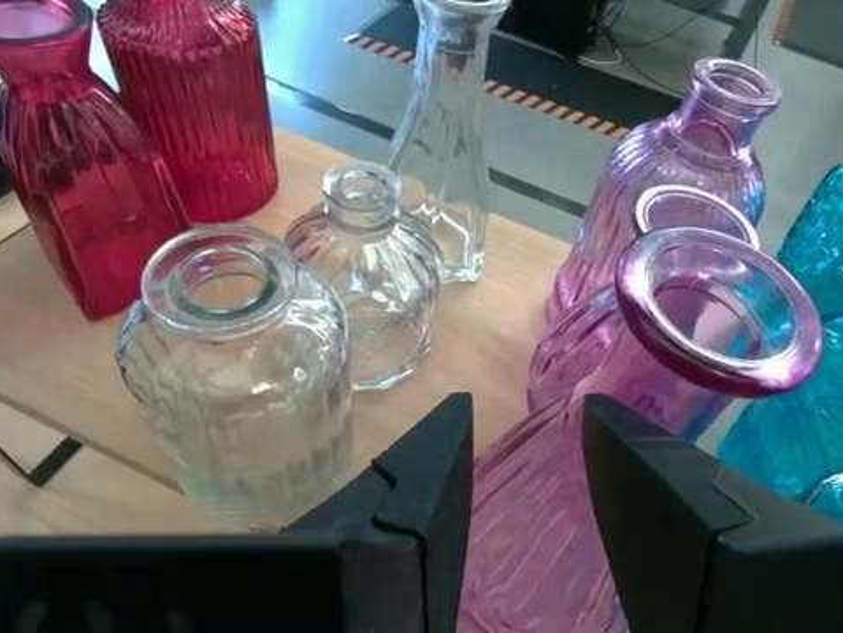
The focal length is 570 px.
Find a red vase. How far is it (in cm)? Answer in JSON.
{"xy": [92, 183], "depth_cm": 20.1}
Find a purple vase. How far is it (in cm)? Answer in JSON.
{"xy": [701, 299], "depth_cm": 10.4}
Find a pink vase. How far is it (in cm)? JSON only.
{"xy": [673, 204], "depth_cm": 16.8}
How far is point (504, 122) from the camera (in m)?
2.178
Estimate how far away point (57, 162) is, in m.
0.192
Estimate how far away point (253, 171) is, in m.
0.272
